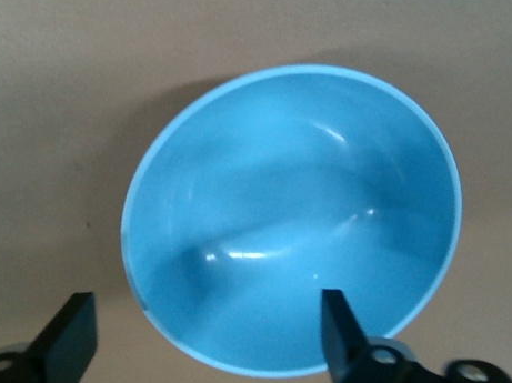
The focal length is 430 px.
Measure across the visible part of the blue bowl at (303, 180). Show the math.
Actual size ≈ 13.2 cm
Edges: (135, 295), (446, 142)
Size in the image = √((446 - 135)² + (295 - 142)²) = 347 px
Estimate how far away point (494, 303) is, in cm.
26.2
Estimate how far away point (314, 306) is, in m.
0.21
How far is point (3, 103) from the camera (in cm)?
20.0
